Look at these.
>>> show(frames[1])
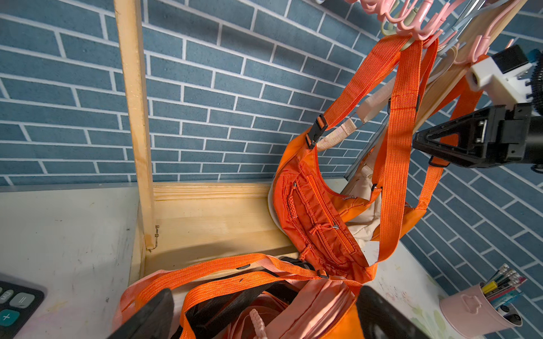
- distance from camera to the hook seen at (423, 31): 10.8 inches
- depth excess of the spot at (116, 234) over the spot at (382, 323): 12.6 inches
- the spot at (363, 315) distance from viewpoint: 3.5 inches
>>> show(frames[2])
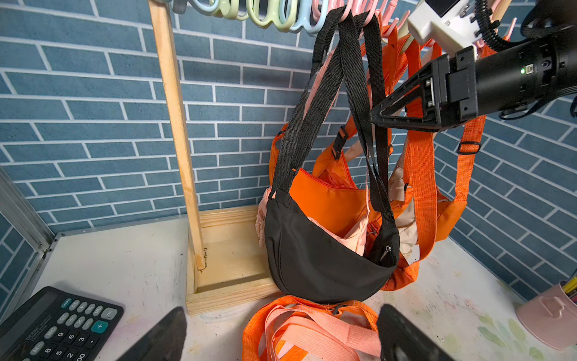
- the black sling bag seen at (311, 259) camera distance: 14.9 inches
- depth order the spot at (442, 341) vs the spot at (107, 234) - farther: the spot at (107, 234)
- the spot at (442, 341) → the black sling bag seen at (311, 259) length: 14.0 inches
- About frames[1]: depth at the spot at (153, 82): 15.2 inches
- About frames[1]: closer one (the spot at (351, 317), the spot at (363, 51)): the spot at (351, 317)
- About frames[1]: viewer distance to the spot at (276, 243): 19.8 inches
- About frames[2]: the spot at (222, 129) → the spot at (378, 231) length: 17.2 inches
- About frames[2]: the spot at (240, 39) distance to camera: 16.9 inches
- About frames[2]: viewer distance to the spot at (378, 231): 16.1 inches
